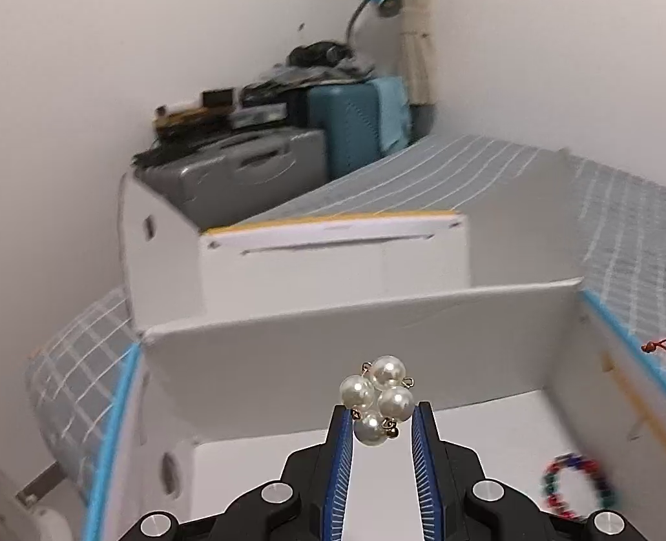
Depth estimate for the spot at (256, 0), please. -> roughly 0.955 m
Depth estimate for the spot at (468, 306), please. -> roughly 0.268 m
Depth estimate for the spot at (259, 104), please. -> roughly 0.985 m
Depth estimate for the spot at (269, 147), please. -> roughly 0.897 m
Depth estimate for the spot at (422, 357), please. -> roughly 0.285 m
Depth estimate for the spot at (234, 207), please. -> roughly 0.840 m
